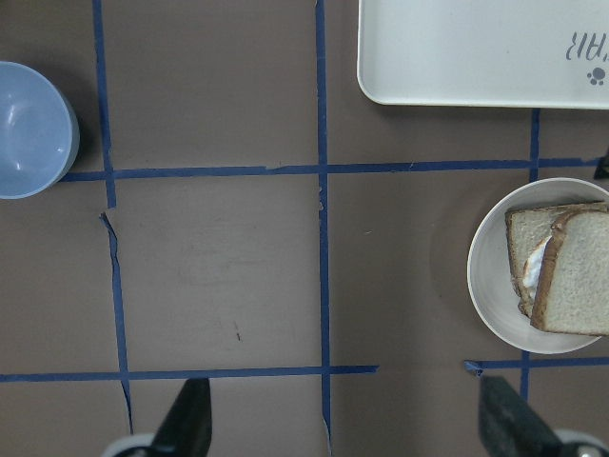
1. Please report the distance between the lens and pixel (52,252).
About 508 millimetres.
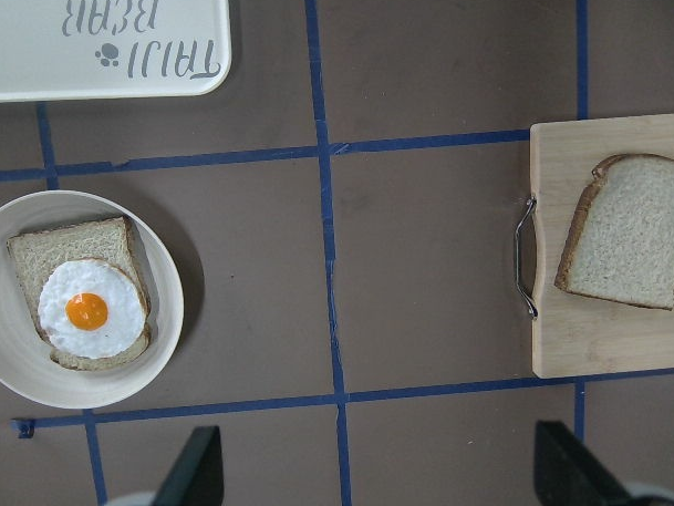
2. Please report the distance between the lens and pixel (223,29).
About 438 millimetres.
